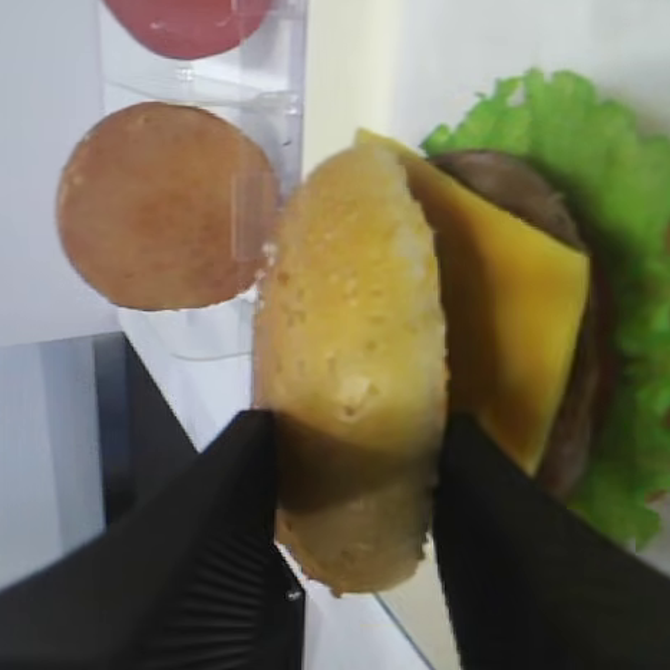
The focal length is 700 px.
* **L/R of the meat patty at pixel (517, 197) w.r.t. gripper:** Right.
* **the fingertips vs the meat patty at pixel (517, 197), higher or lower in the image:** Lower.
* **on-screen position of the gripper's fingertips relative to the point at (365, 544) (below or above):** Above.
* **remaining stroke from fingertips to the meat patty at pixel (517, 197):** 0.029m.
